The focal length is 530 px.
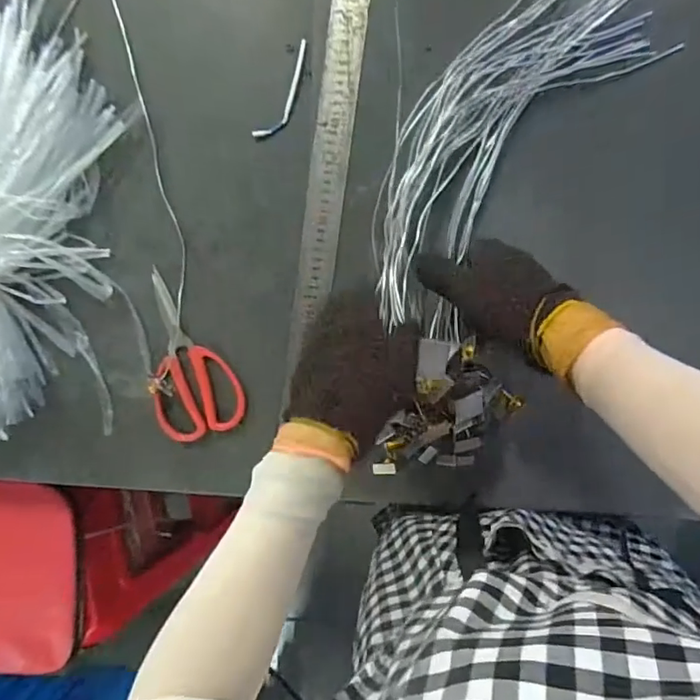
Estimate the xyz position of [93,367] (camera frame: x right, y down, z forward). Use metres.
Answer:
(-0.284, 0.020, 0.599)

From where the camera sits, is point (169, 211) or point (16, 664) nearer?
point (169, 211)

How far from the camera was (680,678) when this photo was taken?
0.623 ft

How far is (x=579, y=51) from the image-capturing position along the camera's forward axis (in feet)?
1.660

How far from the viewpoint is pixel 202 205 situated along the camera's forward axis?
1.863ft

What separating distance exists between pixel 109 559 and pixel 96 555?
44mm

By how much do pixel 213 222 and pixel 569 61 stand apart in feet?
1.269

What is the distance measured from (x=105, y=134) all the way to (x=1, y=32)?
113mm

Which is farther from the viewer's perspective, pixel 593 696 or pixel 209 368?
pixel 209 368

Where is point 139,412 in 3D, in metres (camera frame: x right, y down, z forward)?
(-0.238, 0.070, 0.606)

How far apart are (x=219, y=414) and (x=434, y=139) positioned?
1.189 ft

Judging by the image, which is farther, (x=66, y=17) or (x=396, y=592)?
(x=66, y=17)

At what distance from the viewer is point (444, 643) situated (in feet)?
0.769

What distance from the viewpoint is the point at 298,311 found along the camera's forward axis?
568 millimetres

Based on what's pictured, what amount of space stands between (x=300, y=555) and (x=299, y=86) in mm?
446

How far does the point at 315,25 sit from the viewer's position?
533 mm

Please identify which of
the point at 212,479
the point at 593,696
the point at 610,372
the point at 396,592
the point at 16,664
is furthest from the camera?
the point at 16,664

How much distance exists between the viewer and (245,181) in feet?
1.839

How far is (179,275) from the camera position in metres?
0.580

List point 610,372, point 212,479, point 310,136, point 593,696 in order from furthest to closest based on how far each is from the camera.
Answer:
point 212,479 → point 310,136 → point 610,372 → point 593,696

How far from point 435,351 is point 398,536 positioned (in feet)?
0.775

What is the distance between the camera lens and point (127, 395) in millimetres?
607

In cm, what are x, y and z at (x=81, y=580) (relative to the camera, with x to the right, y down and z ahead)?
(-36.1, 31.1, 72.0)
